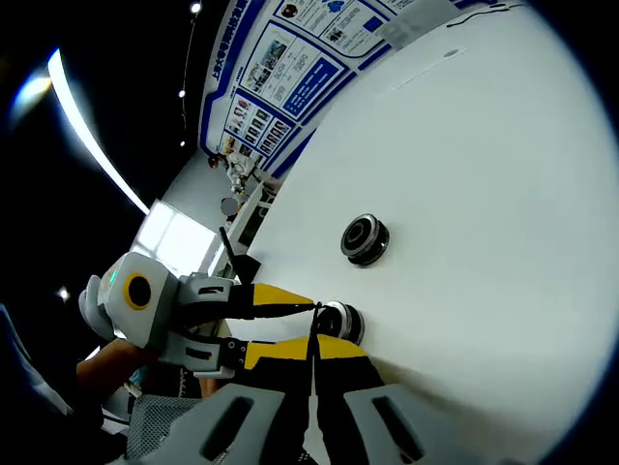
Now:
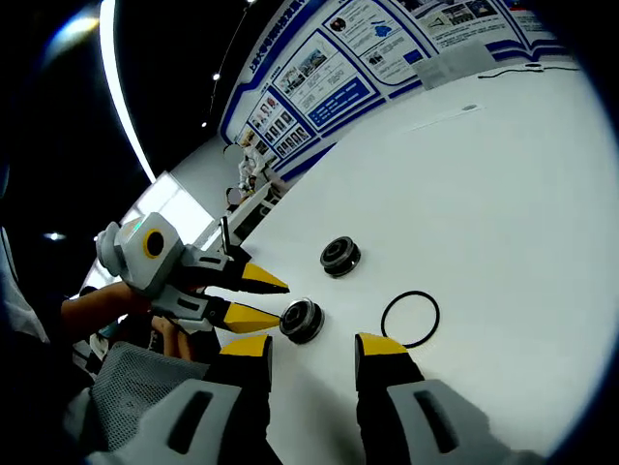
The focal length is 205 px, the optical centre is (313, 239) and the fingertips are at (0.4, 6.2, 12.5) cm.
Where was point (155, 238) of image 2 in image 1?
[137, 285]
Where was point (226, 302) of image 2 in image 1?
[242, 343]
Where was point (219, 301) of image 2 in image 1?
[232, 344]
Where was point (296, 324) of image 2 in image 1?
[334, 334]
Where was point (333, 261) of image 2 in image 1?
[358, 247]
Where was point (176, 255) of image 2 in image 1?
[170, 295]
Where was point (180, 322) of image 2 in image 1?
[196, 375]
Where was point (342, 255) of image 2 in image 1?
[368, 238]
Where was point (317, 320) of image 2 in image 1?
[356, 327]
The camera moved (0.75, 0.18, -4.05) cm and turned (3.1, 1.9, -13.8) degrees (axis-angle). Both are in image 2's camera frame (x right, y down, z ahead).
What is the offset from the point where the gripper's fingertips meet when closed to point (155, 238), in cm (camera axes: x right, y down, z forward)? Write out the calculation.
In image 1: (137, 285)
Lens distortion: too large to triangulate
Estimated depth ≈ 14.3 cm
Right of the camera ≈ -14.1 cm
Down from the camera ≈ -0.1 cm
From the fingertips = (right, down, depth) - fingertips = (-14.1, -0.1, 14.3) - (0.4, 6.2, 12.5) = (-14.5, -6.3, 1.8) cm
Is that point where the fingertips would close? no
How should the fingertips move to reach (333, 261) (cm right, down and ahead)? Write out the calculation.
In image 1: (358, 247)
Lens distortion: small
With the camera's turn undone = (358, 247) rotated by (-3.1, -1.9, 13.8) degrees = (347, 268)
Shift in x = 347 - 333 = 14 px
Pixels from centre = 347 - 313 = 34 px
Depth = (focal length * move right - pixels from centre * move ahead) / shift = (205 * 0.75 - 34 * (-4.05)) / 14 = (153.75 - (-137.7)) / 14 = 291.45 / 14 = 20.8 cm
Right of the camera = (x - centre x) * depth / focal length = (333 - 313) * 20.8 / 205 = 2.0 cm
Down from the camera = (y - centre y) * depth / focal length = (261 - 239) * 20.8 / 205 = 2.2 cm
From the fingertips = (right, down, depth) - fingertips = (2.0, 2.2, 20.8) - (0.4, 6.2, 12.5) = (1.6, -4.0, 8.3) cm
Is that point where the fingertips would close? no
